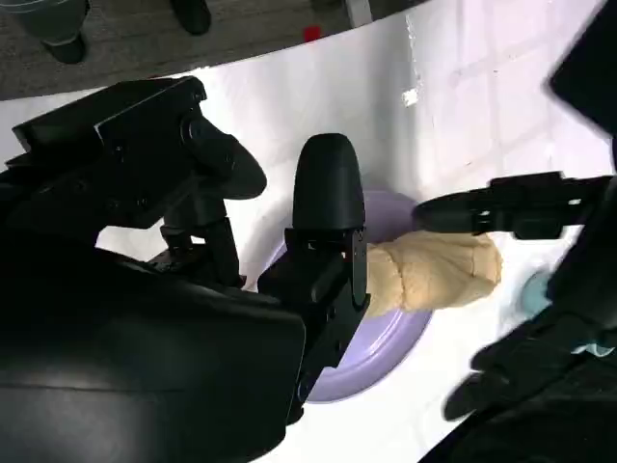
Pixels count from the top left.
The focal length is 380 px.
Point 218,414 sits 7.2 centimeters from the camera.
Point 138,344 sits 6.1 centimeters from the camera.
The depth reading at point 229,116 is 26.3 centimeters.
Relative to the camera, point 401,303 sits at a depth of 29.6 centimeters.
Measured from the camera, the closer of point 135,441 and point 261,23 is point 135,441.
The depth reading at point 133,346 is 6.0 centimeters.
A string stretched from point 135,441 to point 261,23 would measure 103.4 centimeters.
